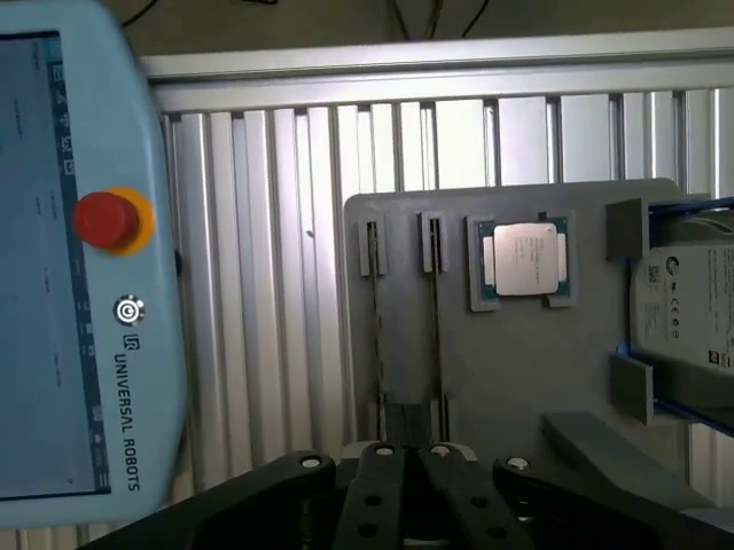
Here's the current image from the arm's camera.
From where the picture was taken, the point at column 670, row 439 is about 11 inches away.
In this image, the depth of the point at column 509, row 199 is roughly 11 inches.
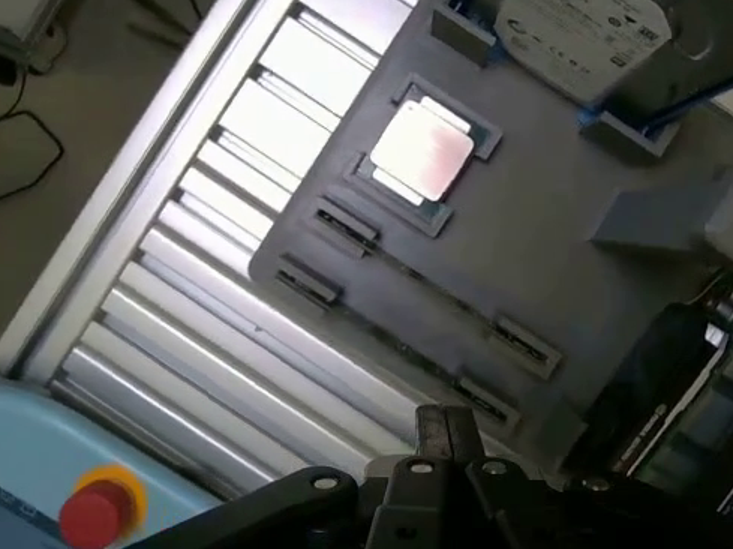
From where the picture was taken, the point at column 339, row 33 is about 12 inches away.
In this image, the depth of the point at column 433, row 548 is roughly 3 inches.
